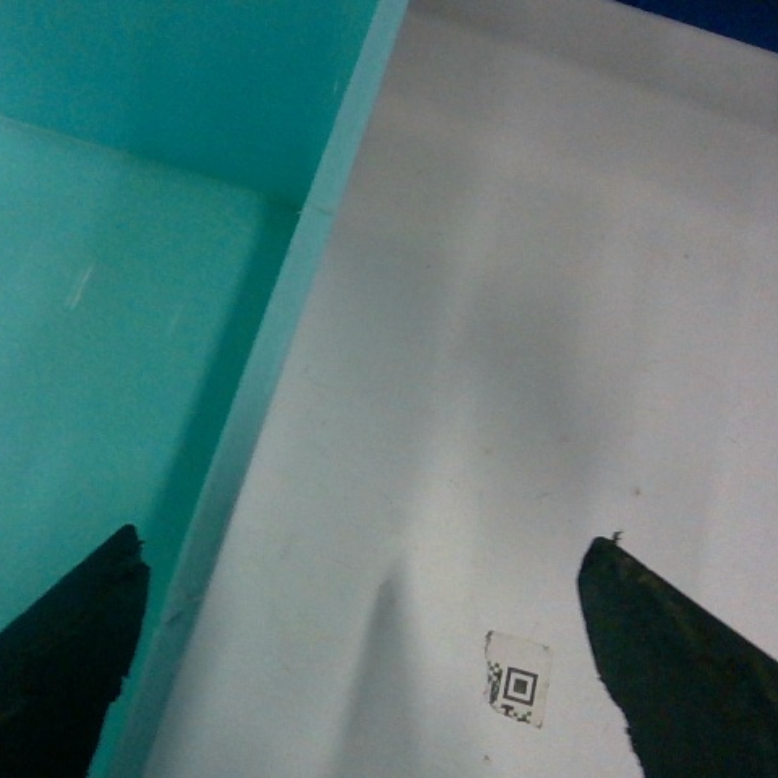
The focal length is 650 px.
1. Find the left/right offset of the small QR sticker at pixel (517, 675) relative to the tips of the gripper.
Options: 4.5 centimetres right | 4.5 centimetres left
4.5 centimetres right
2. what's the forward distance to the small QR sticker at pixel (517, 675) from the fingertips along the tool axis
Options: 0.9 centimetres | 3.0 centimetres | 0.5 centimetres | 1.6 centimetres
3.0 centimetres
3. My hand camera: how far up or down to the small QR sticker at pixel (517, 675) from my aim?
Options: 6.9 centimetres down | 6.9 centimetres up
6.9 centimetres down
